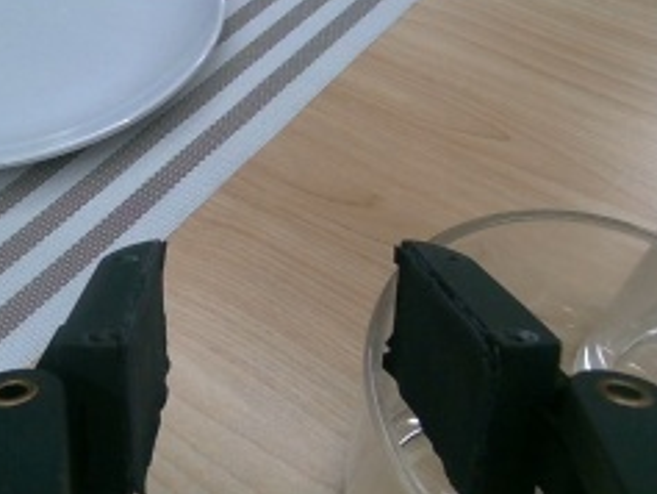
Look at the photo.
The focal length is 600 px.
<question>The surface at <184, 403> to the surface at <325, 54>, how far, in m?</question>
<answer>0.182 m</answer>
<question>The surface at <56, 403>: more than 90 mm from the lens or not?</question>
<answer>No</answer>
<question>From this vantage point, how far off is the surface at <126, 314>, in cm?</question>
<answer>7.3 cm</answer>
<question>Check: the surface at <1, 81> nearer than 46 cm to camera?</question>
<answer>Yes</answer>
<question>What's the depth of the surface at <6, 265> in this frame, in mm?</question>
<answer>205 mm</answer>
